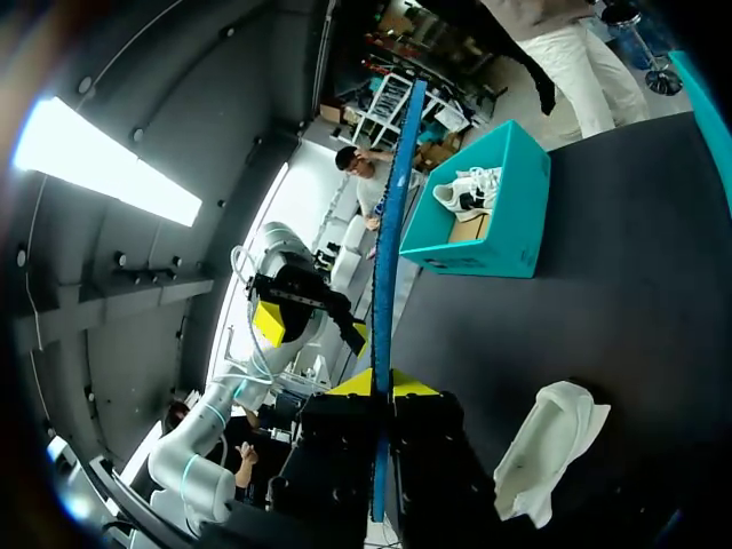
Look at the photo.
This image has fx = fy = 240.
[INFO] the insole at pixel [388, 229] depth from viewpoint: 9 cm
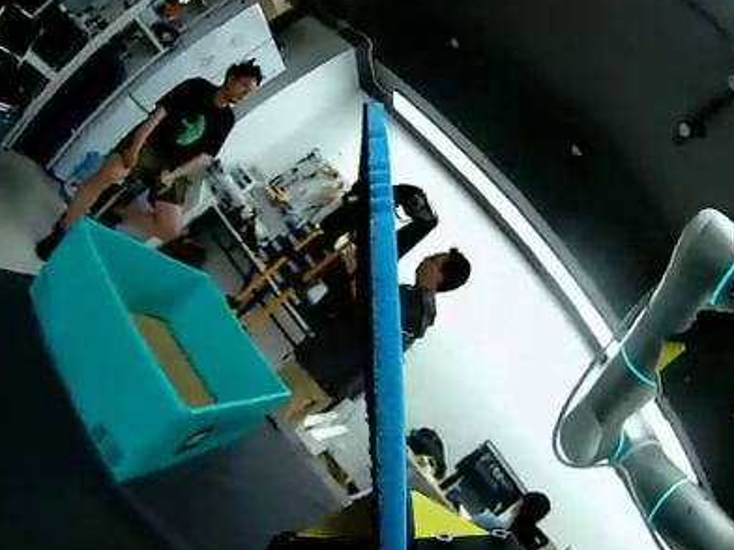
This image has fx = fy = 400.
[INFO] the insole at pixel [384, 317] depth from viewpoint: 7 cm
